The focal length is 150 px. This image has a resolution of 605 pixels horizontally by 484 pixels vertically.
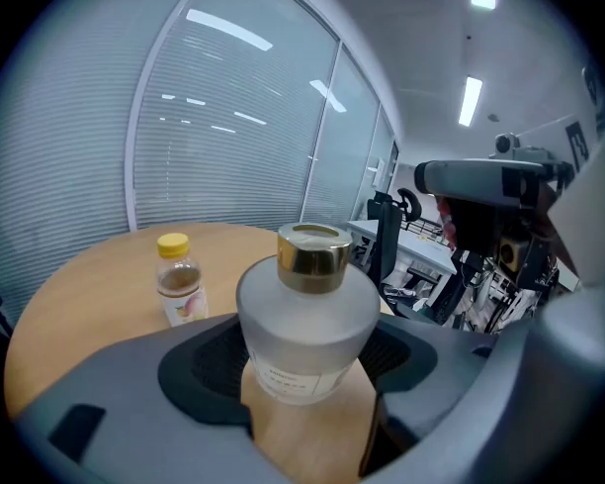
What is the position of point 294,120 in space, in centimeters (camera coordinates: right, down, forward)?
(-5.5, -78.2, 80.1)

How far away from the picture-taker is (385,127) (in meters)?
1.849

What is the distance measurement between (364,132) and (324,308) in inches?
80.97

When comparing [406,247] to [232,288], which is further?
[406,247]

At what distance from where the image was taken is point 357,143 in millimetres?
1435

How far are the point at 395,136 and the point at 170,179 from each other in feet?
11.663

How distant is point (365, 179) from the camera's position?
6.413ft

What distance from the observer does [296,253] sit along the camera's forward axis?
4.8 cm

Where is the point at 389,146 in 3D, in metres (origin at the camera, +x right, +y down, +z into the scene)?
(1.658, -1.804, 2.307)

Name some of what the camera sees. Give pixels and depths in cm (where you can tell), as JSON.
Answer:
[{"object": "small yellow-capped bottle", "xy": [179, 281], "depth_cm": 15.9}, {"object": "frosted glass container", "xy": [306, 330]}]

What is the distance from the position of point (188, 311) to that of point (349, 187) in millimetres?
1845

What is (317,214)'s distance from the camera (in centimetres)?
141.3

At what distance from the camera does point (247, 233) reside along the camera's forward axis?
2.165 feet

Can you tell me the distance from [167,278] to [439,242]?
2735 millimetres

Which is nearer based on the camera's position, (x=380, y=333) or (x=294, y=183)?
(x=380, y=333)

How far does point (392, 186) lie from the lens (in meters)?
3.471

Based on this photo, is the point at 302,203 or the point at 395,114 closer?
the point at 302,203

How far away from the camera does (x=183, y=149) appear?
1.577 ft
